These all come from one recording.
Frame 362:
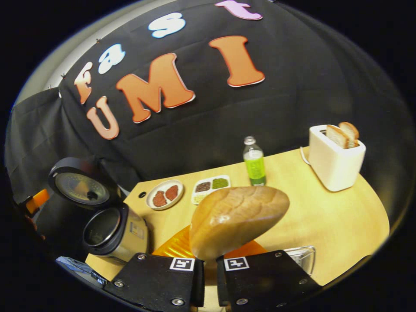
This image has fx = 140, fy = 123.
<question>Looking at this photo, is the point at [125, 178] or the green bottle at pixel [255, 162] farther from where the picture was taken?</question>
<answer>The point at [125, 178].</answer>
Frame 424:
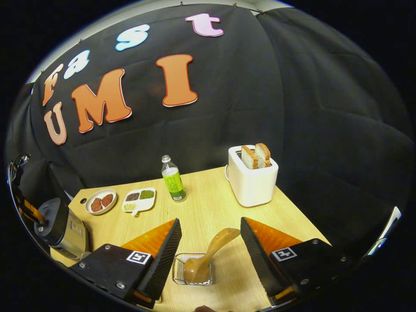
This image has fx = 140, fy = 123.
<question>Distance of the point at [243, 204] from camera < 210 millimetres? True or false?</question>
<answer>False.</answer>
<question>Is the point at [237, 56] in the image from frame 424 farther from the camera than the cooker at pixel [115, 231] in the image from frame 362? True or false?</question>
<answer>True.</answer>
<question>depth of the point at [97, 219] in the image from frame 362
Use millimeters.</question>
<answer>298 millimetres.</answer>
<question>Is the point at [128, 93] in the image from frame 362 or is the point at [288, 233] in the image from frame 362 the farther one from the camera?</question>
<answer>The point at [128, 93] in the image from frame 362.</answer>
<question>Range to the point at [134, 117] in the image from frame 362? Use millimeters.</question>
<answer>617 millimetres.</answer>
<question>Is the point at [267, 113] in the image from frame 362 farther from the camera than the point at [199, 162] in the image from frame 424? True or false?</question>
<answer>False.</answer>
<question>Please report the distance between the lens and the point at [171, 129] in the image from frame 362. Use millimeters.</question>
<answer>633 millimetres.</answer>
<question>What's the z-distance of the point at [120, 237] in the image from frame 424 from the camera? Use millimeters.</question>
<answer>326 millimetres.</answer>
